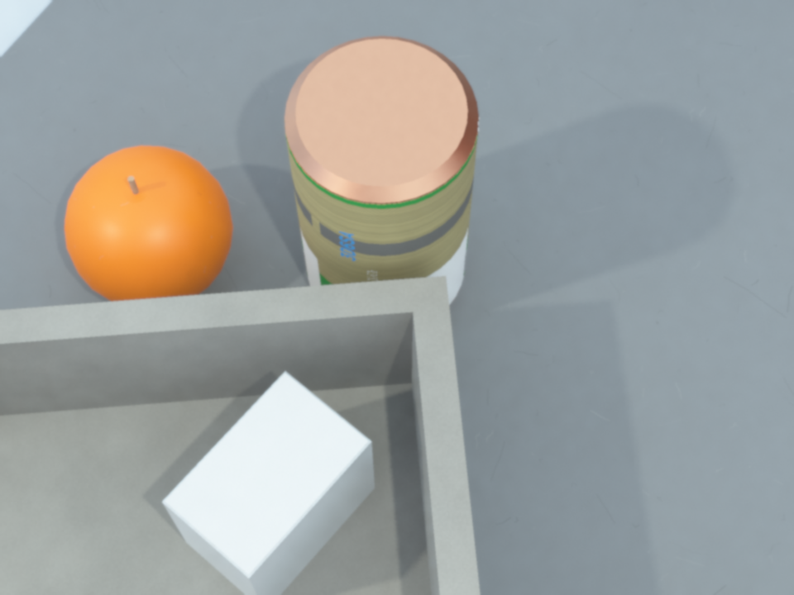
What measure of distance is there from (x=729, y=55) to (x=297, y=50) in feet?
0.638

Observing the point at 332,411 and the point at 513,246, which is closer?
the point at 332,411

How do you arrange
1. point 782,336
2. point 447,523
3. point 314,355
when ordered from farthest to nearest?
1. point 782,336
2. point 314,355
3. point 447,523

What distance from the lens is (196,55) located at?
61.2 centimetres

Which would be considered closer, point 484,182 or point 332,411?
point 332,411

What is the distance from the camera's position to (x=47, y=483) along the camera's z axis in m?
0.528

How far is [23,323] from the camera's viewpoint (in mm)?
477

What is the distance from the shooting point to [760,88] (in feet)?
1.979

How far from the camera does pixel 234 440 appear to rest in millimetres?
472

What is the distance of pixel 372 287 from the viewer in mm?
482

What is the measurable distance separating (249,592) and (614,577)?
0.138 m

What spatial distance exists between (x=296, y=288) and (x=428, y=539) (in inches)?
4.06

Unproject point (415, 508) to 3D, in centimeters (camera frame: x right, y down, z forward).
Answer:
(0.7, 8.1, 52.3)

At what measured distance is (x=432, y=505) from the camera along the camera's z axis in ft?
1.476

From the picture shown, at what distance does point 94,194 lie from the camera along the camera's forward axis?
0.518 meters

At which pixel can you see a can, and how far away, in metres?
(383, 163), 0.449 metres

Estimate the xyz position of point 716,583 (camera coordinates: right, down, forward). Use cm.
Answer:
(12.1, 10.8, 51.4)

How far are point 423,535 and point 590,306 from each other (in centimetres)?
12.0
